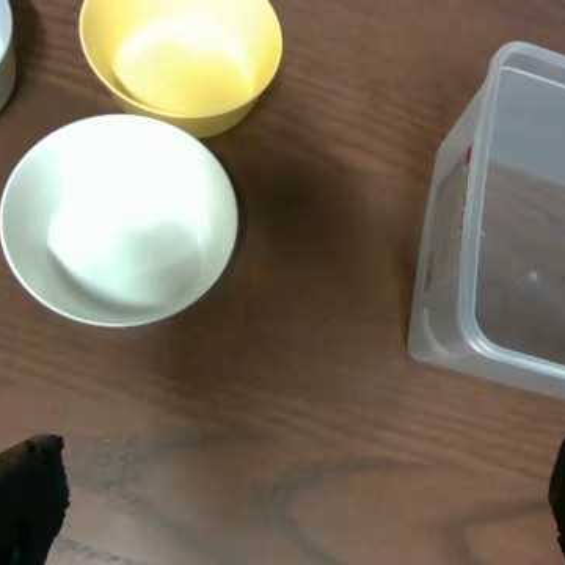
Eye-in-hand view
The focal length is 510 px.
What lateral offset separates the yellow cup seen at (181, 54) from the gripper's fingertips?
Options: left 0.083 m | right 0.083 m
left 0.083 m

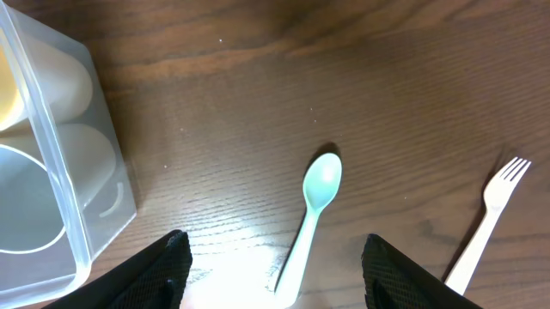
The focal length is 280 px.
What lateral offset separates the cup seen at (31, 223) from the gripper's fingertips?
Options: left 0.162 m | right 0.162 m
left 0.162 m

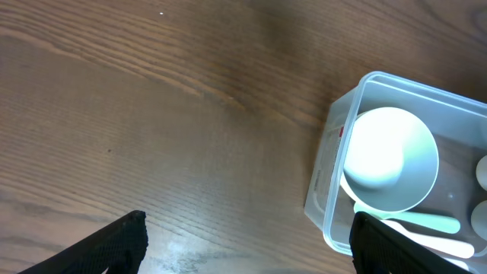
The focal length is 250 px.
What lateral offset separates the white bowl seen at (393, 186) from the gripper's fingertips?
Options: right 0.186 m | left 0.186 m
right 0.186 m

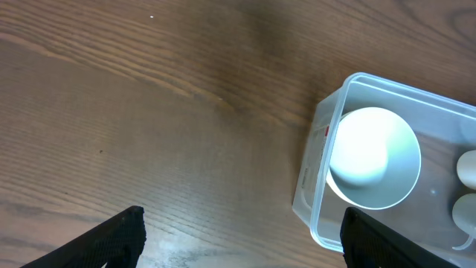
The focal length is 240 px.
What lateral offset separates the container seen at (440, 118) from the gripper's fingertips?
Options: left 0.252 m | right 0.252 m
right 0.252 m

